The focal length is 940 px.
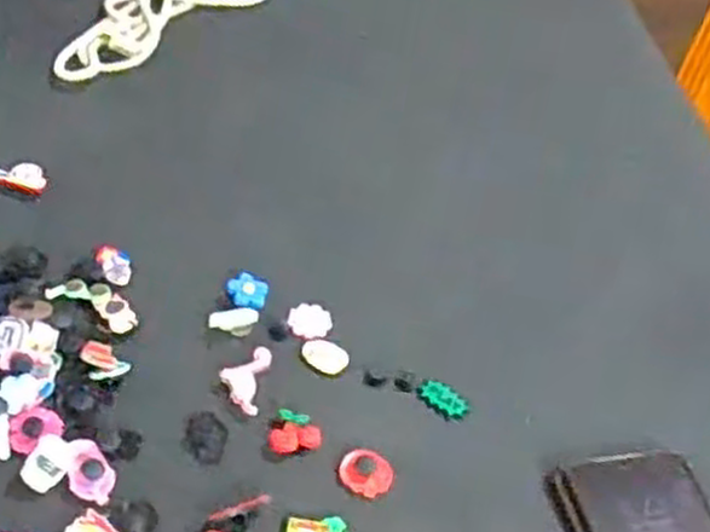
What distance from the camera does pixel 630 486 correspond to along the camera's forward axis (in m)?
0.48

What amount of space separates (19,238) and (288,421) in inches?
8.34

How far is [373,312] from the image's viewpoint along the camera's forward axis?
55.9cm

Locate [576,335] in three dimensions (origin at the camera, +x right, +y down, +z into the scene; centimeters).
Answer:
(13.0, 4.2, 56.9)

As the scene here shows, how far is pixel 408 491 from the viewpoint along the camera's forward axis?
469 mm

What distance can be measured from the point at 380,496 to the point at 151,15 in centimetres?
45.9

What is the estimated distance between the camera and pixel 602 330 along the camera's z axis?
0.57 m

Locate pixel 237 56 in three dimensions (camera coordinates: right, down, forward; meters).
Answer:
(-0.091, -0.160, 0.733)

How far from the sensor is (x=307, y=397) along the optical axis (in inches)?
19.84

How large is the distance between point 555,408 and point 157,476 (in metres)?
0.22

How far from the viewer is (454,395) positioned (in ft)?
1.69

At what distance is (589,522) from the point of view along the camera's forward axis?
46.4 centimetres

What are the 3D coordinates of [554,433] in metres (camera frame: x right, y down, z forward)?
(0.106, 0.090, 0.506)

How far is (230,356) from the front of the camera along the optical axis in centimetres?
51.8

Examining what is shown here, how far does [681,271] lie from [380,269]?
189 mm

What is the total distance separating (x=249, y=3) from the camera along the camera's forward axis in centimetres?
79.0
